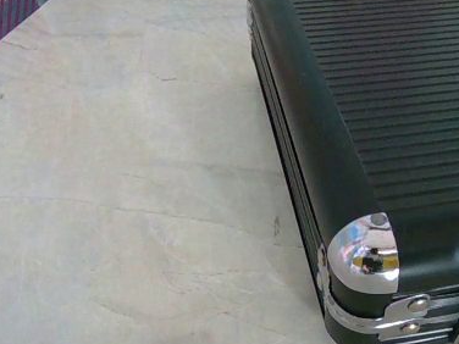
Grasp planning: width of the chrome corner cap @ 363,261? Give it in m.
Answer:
0.019 metres.
